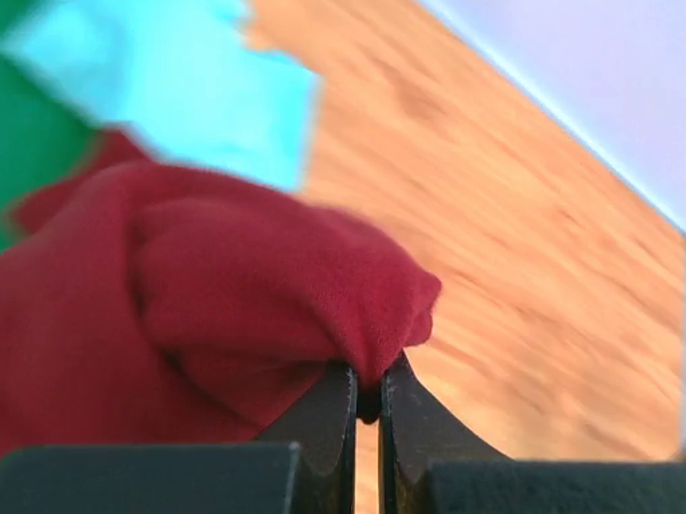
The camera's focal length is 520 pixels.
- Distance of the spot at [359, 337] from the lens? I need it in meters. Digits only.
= 0.119
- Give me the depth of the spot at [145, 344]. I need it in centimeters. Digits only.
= 15.1
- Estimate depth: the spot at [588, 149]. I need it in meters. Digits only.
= 0.862
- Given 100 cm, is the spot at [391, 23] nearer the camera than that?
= Yes
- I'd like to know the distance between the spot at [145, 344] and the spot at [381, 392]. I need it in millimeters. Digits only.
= 81
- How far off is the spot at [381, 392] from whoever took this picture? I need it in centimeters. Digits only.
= 10.0
